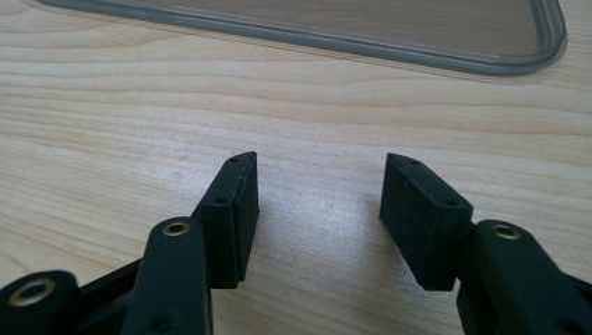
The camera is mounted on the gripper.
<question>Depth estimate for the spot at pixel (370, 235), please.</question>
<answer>Somewhere near 107mm.</answer>
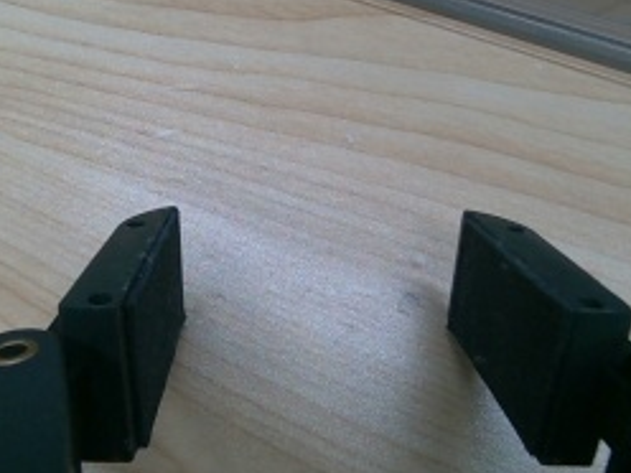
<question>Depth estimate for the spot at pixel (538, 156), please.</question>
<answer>Somewhere near 134mm.</answer>
